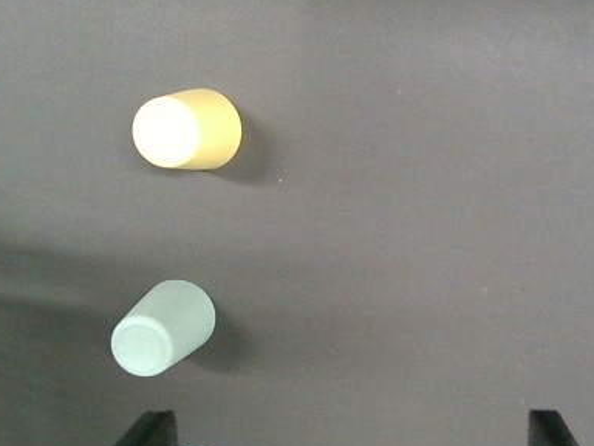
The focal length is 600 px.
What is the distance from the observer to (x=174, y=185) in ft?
1.971

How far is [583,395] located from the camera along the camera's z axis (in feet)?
1.834

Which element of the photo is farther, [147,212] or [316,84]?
[147,212]

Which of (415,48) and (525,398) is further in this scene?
(525,398)

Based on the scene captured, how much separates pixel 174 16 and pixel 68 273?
0.908 ft

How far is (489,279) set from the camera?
55.7 cm

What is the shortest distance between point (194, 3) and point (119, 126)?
0.447ft

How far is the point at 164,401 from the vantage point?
0.647 m

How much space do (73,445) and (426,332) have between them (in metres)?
0.399

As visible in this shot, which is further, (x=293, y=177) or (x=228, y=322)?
(x=228, y=322)

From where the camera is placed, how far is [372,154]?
557mm

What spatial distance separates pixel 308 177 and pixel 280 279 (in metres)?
0.105

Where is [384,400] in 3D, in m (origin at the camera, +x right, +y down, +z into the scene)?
(0.089, 0.179, 0.600)

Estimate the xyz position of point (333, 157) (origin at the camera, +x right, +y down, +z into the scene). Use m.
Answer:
(0.035, -0.062, 0.564)

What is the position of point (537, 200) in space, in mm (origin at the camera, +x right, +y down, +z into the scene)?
(224, -21, 534)

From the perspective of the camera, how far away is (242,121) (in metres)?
0.575

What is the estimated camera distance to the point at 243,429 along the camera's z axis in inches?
25.05

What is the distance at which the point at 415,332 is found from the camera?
22.86 inches

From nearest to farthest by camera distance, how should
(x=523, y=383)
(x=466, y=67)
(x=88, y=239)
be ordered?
(x=466, y=67), (x=523, y=383), (x=88, y=239)

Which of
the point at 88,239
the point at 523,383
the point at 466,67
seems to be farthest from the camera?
the point at 88,239

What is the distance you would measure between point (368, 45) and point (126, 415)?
0.454 m

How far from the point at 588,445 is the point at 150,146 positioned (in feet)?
1.654

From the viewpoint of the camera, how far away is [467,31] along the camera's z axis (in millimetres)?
519
